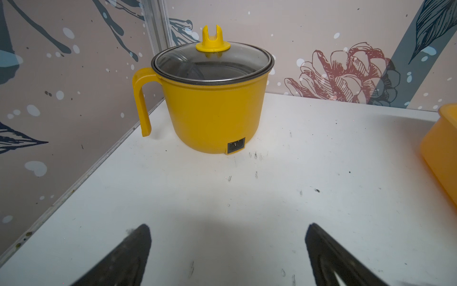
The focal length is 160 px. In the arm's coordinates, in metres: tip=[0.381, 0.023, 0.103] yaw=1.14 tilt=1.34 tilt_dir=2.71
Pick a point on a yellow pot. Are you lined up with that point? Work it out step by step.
Yellow pot: at (215, 108)
Where the gripper would land if lowered straight down: (226, 274)
Gap right in the image ≈ -0.016 m
Gap up in the image ≈ 0.137 m
Image right, in the arm's axes = (cos(yaw), sin(yaw)) = (cos(1.14), sin(1.14)) = (0.418, 0.909)
Image up, in the arm's axes = (-sin(yaw), cos(yaw)) = (-0.909, 0.418)
Move = gap right * image right + gap up * image up = -0.016 * (0.418, 0.909) + 0.137 * (-0.909, 0.418) = (-0.131, 0.043) m
New position = tip + move = (0.381, 0.023) + (-0.131, 0.043) = (0.250, 0.066) m
Distance to move = sqrt((-0.131)^2 + 0.043^2) = 0.138 m
Lined up (within 0.02 m)? 0.138 >= 0.02, so no
